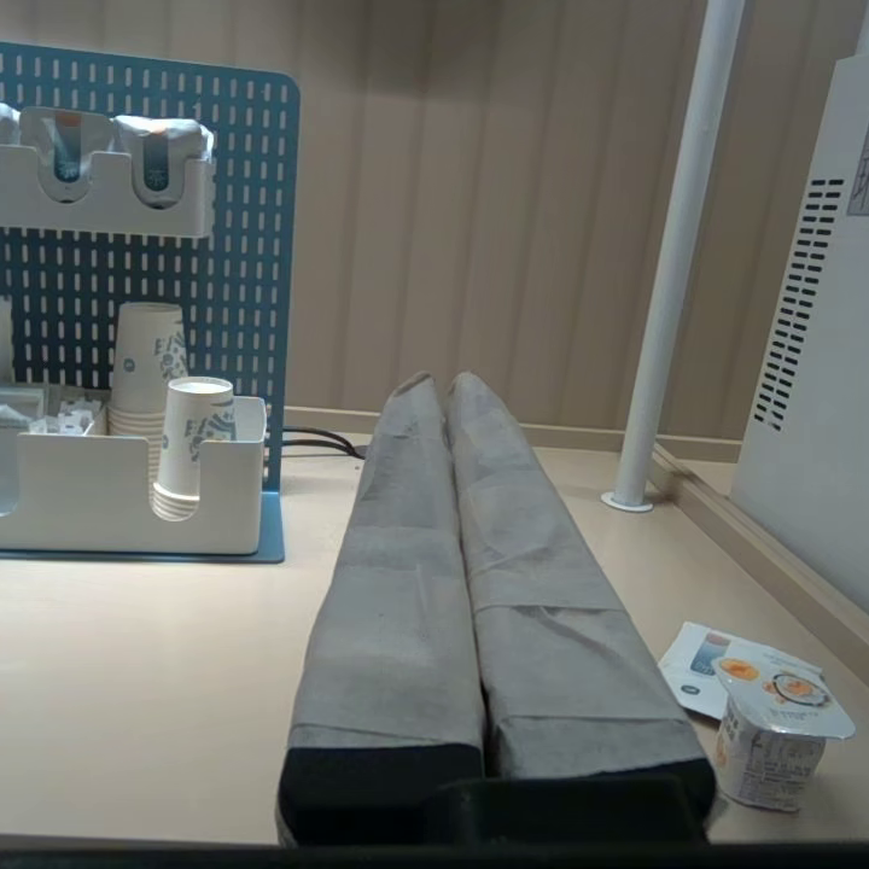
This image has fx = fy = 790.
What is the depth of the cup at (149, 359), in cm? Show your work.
Actual size ≈ 9.4 cm
Endpoints: (146, 414), (154, 303)
Size in pixels = √((154 - 146)² + (414 - 303)²) = 111 px
Depth = focal length × actual size / size in pixels = 790 × 9.4 / 111 = 66.9 cm
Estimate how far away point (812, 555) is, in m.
0.704
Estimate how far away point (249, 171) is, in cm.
70.6
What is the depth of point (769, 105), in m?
0.951
